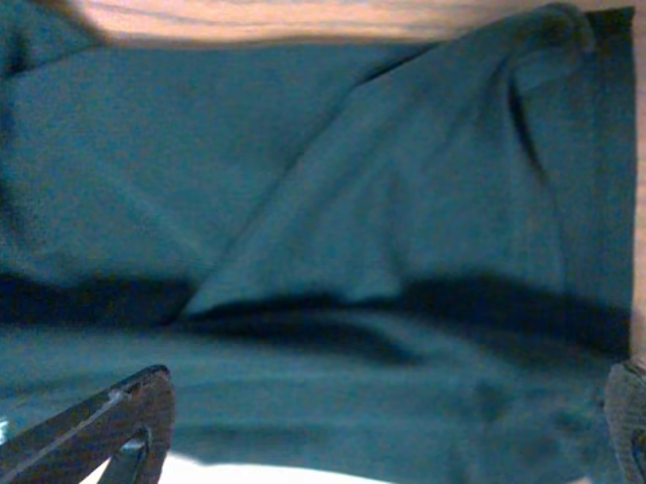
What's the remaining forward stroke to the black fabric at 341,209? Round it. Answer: The black fabric at 341,209: 15cm.
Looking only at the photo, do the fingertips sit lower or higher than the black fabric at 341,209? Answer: The fingertips are lower in the photo.
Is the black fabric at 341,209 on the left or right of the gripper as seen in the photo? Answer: Should be left.
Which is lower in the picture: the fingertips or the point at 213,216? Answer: The fingertips are lower in the picture.
